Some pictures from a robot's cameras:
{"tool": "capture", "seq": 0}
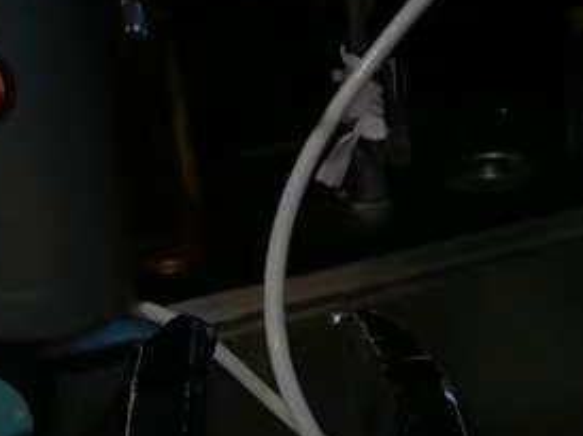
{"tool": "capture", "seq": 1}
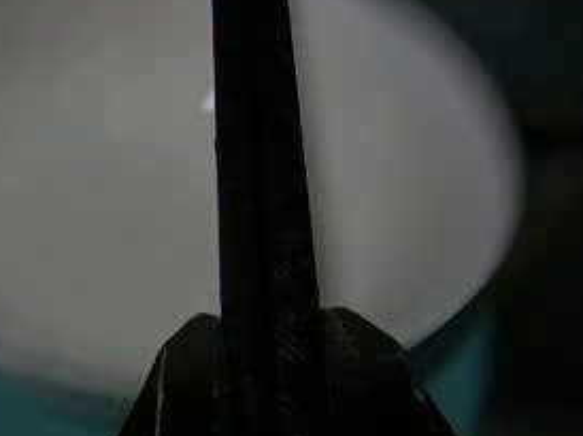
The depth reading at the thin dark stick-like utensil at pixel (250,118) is 12.7 cm.
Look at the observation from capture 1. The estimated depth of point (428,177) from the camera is 20.3 cm.
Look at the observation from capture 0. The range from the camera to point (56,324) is 50.8 cm.
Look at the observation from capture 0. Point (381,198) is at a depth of 65.7 cm.
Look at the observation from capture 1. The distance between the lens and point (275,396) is 9.1 cm.
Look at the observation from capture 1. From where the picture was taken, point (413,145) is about 21.0 cm away.
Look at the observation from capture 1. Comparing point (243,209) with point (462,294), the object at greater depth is point (462,294).
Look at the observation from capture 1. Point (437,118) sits 20.8 cm from the camera.
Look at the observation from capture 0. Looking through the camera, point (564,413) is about 66.3 cm away.
